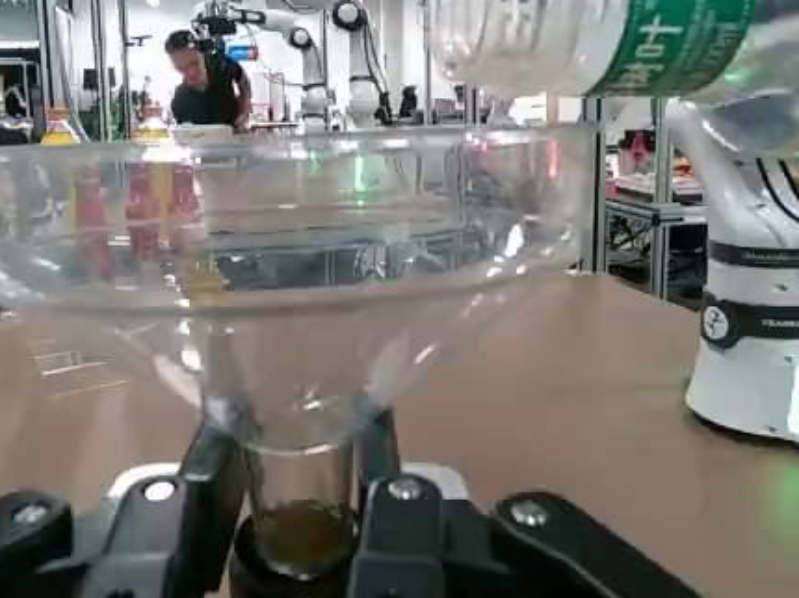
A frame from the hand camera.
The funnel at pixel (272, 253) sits 6.9 cm from the gripper's fingertips.
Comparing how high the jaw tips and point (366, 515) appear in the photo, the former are higher.
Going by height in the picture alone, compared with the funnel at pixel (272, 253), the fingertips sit lower.
